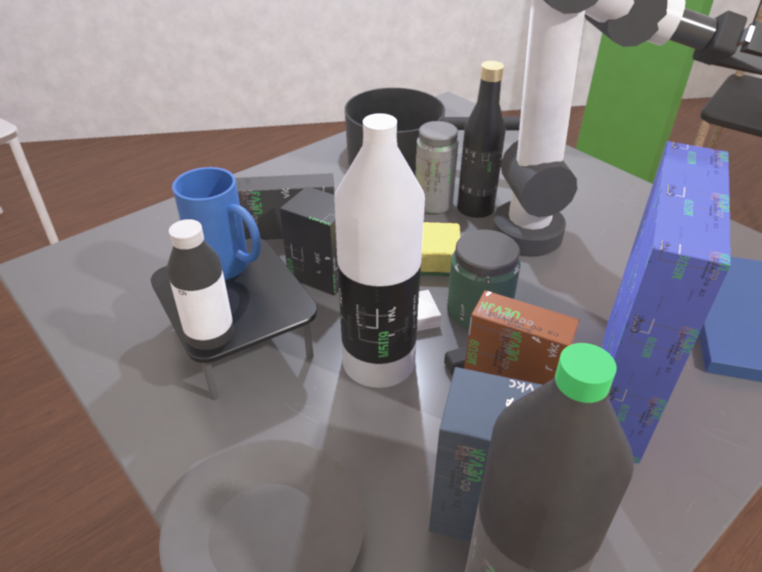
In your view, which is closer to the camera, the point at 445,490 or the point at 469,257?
the point at 445,490

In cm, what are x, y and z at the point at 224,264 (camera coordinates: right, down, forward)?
(-18.3, -2.5, 75.4)

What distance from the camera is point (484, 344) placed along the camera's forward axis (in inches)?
24.06

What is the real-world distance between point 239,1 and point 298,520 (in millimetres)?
2493

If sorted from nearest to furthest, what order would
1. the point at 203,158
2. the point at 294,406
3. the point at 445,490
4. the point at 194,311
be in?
1. the point at 445,490
2. the point at 194,311
3. the point at 294,406
4. the point at 203,158

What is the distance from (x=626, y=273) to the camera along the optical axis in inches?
27.94

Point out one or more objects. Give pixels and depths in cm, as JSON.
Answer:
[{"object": "bottle", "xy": [199, 287], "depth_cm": 62.6}, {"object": "box", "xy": [668, 285], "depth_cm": 52.7}]

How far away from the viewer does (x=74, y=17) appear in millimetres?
2571

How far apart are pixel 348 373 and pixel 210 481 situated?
0.200m

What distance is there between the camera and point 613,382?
613 millimetres

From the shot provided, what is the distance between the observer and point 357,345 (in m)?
0.709

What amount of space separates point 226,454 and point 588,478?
397 mm

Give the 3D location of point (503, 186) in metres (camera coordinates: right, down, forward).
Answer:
(0.205, -0.166, 1.077)

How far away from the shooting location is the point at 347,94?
9.702 ft

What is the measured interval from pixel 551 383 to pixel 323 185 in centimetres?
60.1

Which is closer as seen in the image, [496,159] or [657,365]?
[657,365]

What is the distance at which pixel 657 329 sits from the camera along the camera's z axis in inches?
21.94

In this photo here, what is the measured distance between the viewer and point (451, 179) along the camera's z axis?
0.977 m
